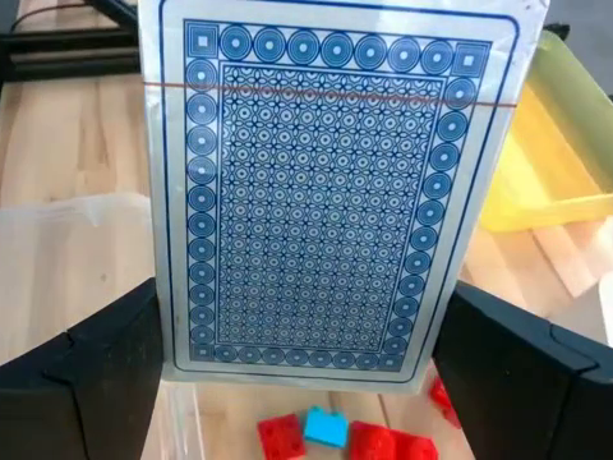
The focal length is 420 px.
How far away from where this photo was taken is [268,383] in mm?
102

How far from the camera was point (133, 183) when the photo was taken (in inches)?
17.44

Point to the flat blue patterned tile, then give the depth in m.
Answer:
(325, 192), 0.080 m

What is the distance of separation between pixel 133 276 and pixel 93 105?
24.2cm

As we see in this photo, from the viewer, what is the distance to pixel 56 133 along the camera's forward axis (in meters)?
0.46

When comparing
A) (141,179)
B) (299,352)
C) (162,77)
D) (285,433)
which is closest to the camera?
(162,77)

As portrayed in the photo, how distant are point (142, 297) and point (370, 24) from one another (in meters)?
0.07

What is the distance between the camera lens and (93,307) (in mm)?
370

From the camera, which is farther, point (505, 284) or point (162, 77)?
point (505, 284)

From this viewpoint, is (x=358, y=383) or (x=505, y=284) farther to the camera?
(x=505, y=284)

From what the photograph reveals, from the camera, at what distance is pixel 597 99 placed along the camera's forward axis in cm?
53.4

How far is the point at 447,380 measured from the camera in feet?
0.32

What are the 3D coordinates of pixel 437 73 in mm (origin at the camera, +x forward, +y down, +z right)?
(71, -26, 21)

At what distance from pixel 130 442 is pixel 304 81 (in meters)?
0.07

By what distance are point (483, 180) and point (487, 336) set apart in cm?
2.9

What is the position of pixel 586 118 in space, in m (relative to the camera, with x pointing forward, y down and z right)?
(0.550, -0.139, 0.346)

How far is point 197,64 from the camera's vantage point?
0.07 metres

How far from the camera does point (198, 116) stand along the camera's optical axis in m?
0.07
